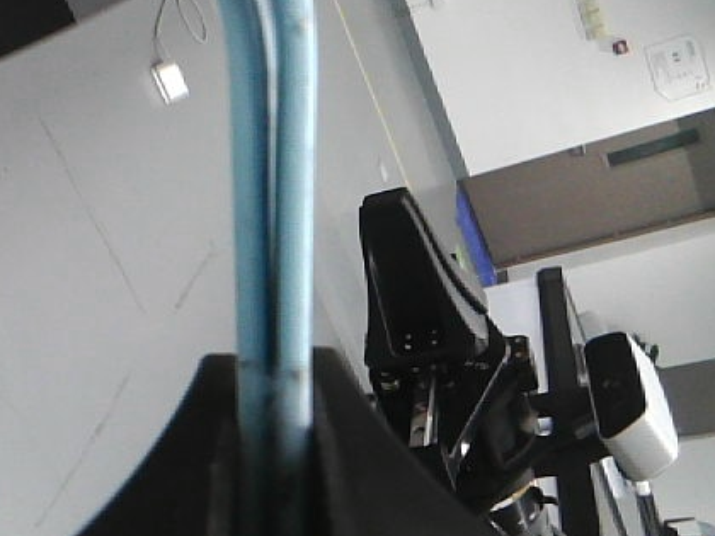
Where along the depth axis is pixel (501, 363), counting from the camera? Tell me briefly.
391 mm from the camera.

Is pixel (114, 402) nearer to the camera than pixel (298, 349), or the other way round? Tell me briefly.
Pixel (298, 349) is closer.

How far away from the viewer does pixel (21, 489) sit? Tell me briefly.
Around 1556 mm.

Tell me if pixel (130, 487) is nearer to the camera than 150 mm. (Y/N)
Y

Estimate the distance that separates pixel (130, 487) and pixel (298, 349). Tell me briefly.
Straight line: 28 mm.

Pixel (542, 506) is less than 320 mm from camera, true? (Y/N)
N

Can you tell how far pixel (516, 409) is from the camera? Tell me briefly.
Close to 398 mm.

